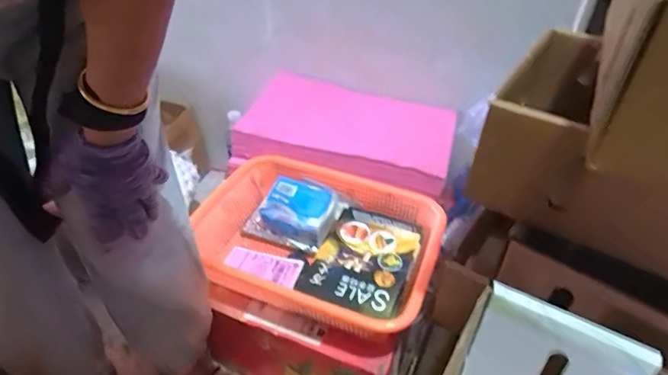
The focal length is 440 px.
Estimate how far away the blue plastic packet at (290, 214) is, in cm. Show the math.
Opposite edges: (242, 230), (351, 201)
Physical size: about 20.6 cm
Size in the image = sqrt((351 - 242)^2 + (230 - 201)^2) = 113 px
Depth = focal length * physical size / size in the image = 440 * 20.6 / 113 = 80.2 cm
